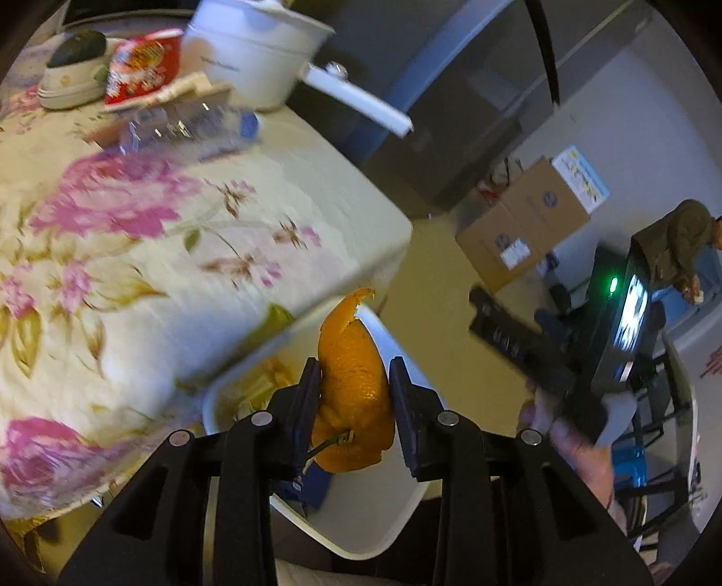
Guess how far the point at [271, 136] is from the lens. Use centimeters. A rough figure will do.
33 cm
Can you tell me which is farther away, the point at [437, 102] or the bottle?
The point at [437, 102]
Can you tell how far the white bin near [397, 504] is from the camera, in centimeters? A rough figure will do.
24 cm
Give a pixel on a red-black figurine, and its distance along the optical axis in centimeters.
I'd need a view that shows the red-black figurine, and this one doesn't.
